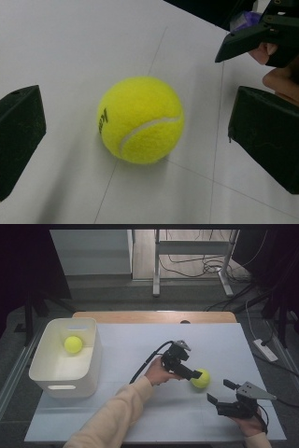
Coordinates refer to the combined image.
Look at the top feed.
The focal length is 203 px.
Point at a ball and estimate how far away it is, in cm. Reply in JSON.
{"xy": [141, 120], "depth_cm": 12.9}
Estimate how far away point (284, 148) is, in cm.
6.6
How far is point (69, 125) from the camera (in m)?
0.177
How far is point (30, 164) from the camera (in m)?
0.152
